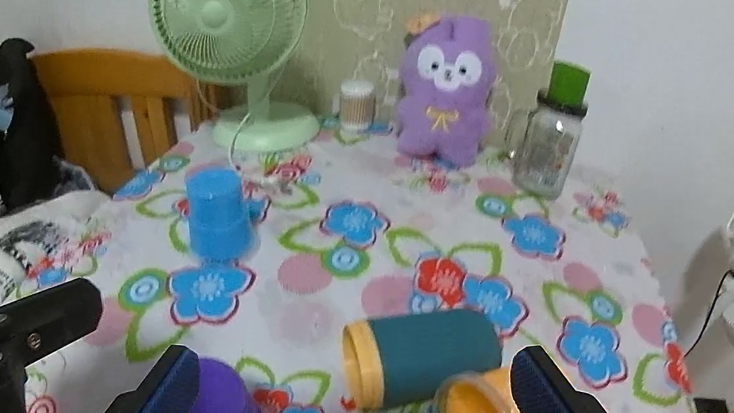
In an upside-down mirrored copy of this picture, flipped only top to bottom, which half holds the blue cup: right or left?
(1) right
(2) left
(2)
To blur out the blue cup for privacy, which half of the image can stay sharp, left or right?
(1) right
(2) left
(1)
